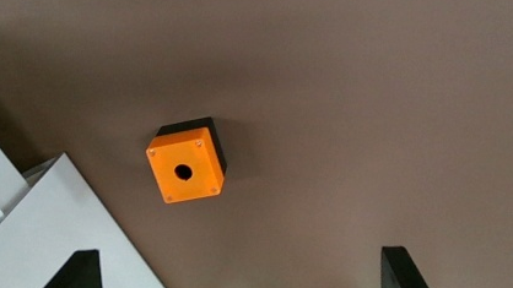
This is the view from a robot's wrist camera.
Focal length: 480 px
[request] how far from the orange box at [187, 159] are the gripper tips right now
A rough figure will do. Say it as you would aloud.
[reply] forty-two centimetres
